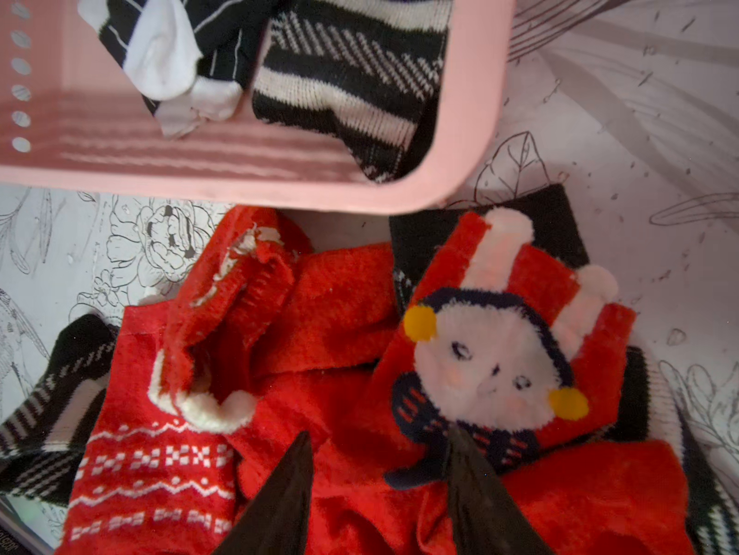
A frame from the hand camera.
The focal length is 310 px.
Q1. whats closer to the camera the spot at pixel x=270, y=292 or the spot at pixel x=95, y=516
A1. The spot at pixel x=270, y=292.

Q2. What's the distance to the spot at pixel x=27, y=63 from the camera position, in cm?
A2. Roughly 19.9 centimeters.

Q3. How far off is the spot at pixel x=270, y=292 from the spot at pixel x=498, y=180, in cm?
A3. Roughly 10.5 centimeters.

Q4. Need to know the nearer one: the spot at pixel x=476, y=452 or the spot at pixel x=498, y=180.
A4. The spot at pixel x=476, y=452.

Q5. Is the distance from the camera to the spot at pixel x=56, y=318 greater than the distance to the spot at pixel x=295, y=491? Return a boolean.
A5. True

